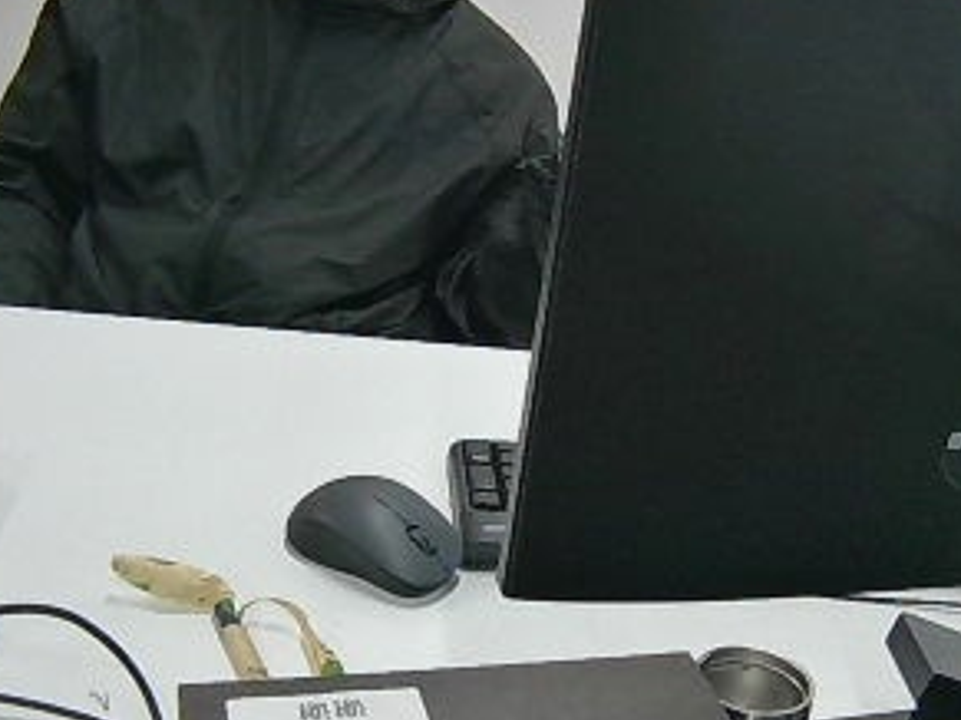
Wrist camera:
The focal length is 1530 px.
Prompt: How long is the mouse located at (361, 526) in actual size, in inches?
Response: 4 inches.

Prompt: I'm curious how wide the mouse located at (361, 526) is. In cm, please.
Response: 6 centimeters.

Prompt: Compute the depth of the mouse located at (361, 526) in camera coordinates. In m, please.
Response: 0.84 meters.

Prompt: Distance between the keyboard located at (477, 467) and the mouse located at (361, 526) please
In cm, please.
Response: 12 centimeters.

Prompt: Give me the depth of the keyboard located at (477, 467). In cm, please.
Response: 94 centimeters.

